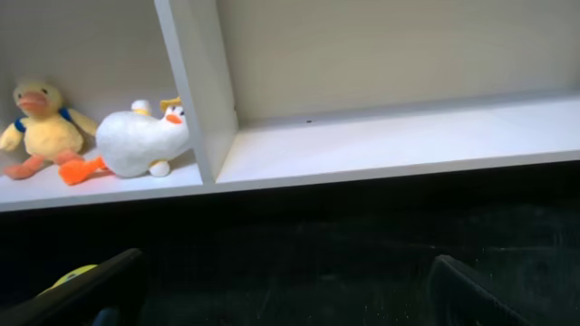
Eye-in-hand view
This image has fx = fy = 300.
Loading items starting from the right side of the image, is the yellow duck at (x=47, y=129) loaded after or before the white duck at (x=141, y=141)?
after
In a photo editor, should I drag the yellow duck at (x=47, y=129) right or left to bring it horizontally closer to the white duck at (x=141, y=141)?
right
